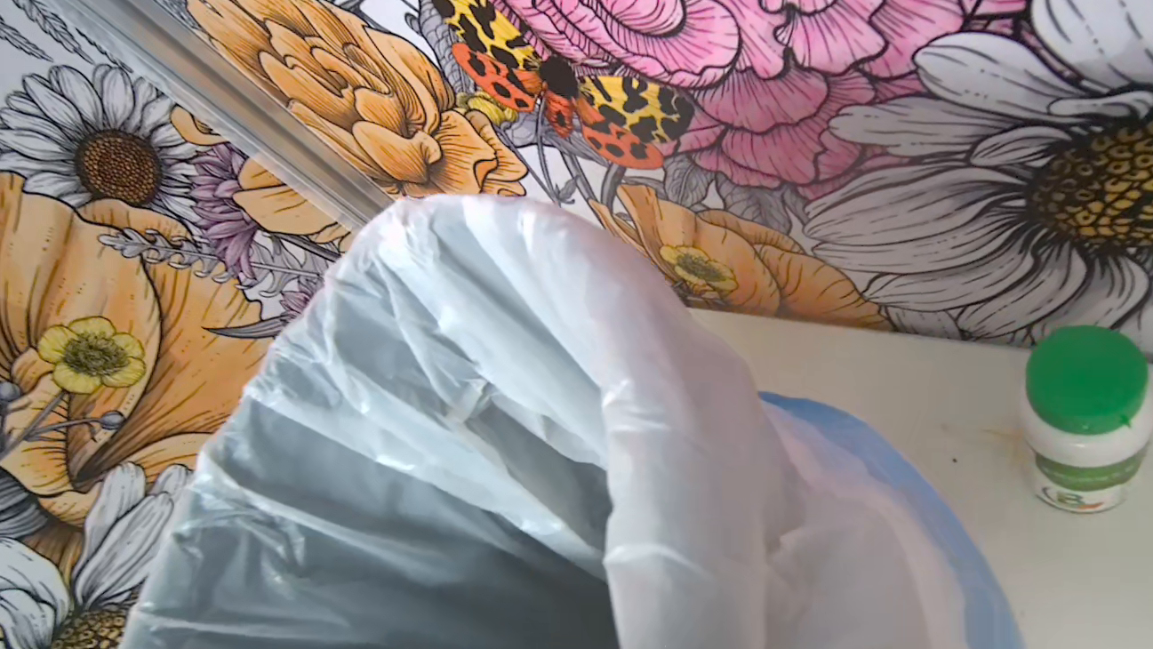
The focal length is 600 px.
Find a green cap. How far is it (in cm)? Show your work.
Pixel: (1088, 363)
Endpoints: (1086, 326), (1086, 434)
Size in the image = 434 - 326 = 108 px
Real size ≈ 4.1 cm
Distance from the camera = focal length · real size / size in the image = 600 · 4.1 / 108 = 22.8 cm
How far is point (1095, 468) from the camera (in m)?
0.256
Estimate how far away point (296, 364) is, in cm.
23.0
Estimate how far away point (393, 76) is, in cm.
40.3
